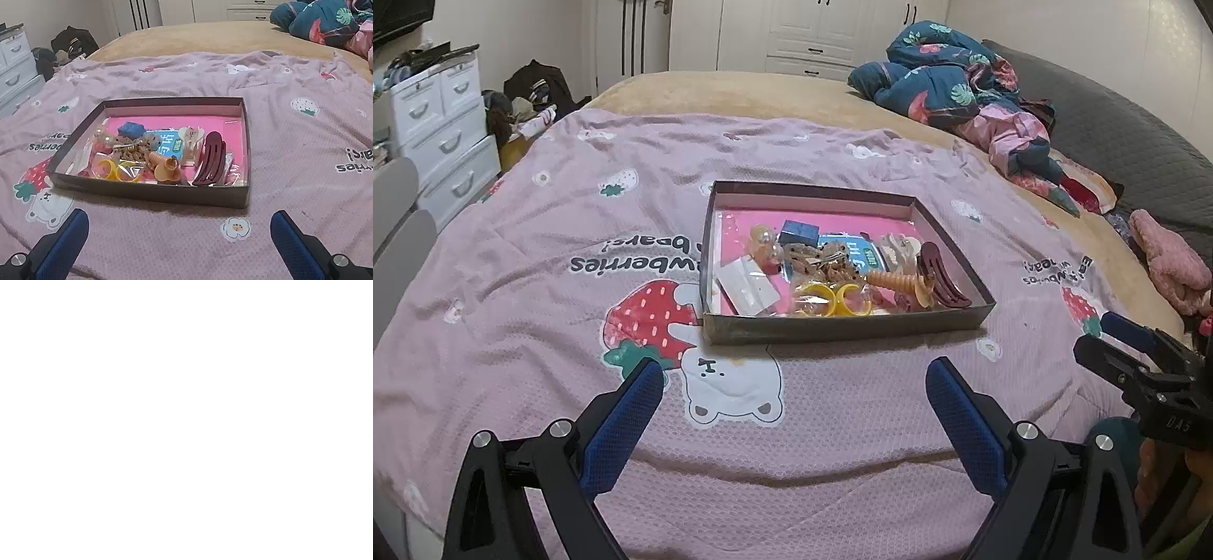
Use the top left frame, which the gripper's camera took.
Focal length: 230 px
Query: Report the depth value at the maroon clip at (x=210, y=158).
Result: 30.8 cm
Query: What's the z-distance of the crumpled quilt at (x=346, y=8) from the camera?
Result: 70.1 cm
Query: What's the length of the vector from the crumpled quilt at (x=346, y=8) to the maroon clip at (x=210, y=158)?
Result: 112.1 cm
